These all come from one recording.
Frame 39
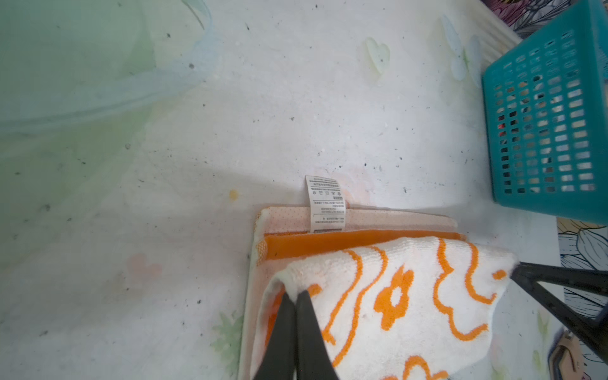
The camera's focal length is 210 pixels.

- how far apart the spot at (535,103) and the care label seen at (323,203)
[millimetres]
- approximately 308 mm
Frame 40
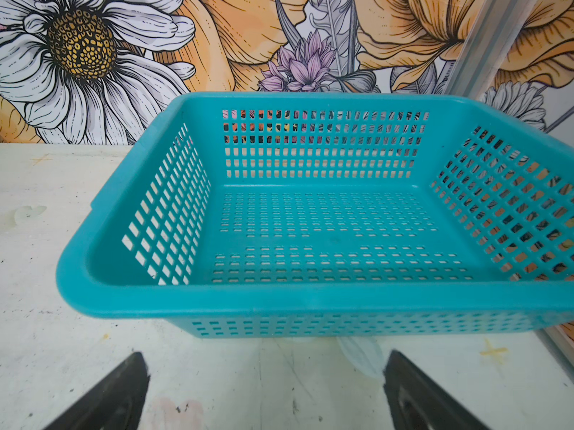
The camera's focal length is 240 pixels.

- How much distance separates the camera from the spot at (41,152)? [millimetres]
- approximately 360 mm
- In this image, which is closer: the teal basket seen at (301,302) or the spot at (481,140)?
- the teal basket seen at (301,302)
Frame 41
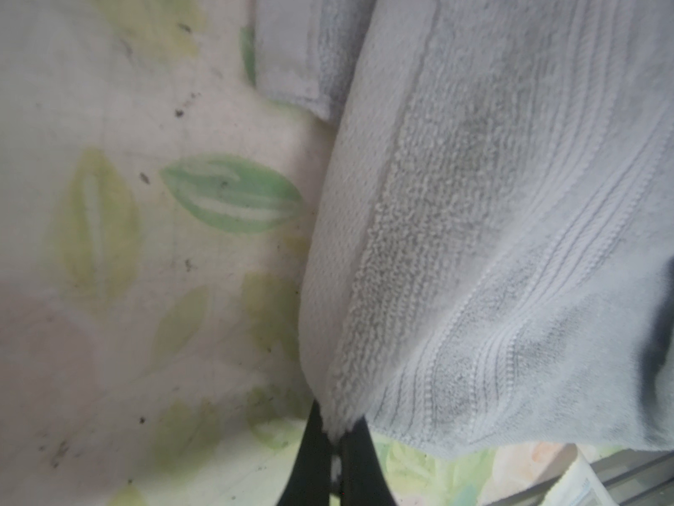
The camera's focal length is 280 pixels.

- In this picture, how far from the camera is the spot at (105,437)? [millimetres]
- approximately 84 mm
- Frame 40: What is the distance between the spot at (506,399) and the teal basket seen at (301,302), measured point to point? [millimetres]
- approximately 190 mm
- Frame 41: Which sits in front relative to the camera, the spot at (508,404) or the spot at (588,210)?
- the spot at (588,210)
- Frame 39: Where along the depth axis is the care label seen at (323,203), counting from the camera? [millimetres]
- approximately 159 mm
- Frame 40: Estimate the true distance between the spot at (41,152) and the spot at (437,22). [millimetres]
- approximately 619 mm
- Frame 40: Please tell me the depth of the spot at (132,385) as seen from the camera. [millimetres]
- approximately 74 mm
